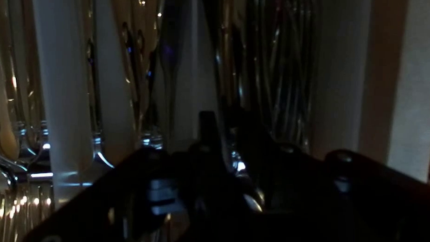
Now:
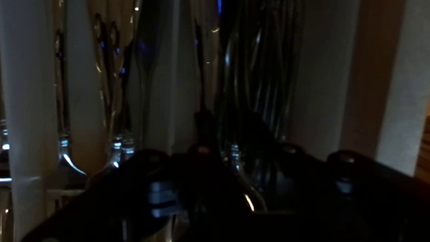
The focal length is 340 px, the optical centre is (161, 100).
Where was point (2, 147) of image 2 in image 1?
[43, 146]
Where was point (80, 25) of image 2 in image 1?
[108, 33]
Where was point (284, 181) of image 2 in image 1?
on the gripper
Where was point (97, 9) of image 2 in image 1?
[123, 17]
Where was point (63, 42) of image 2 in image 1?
[93, 50]
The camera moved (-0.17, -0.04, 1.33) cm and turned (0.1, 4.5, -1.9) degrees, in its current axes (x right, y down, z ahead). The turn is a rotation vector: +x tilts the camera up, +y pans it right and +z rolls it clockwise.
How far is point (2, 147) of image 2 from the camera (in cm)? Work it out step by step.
Match in image 1: (43, 146)
Lens distortion: small
Corrected for the turn = (43, 146) rotated by (-0.1, -4.5, 1.9) degrees = (11, 144)
Parallax in x = 11 - 2 = 9 px, too small to triangulate
Estimated depth: about 18.3 cm
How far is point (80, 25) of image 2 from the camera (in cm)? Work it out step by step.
Match in image 1: (108, 33)
Lens distortion: small
Corrected for the turn = (108, 33) rotated by (-0.1, -4.5, 1.9) degrees = (83, 30)
Parallax in y = 30 - 25 = 5 px, too small to triangulate
Estimated depth: about 17.2 cm
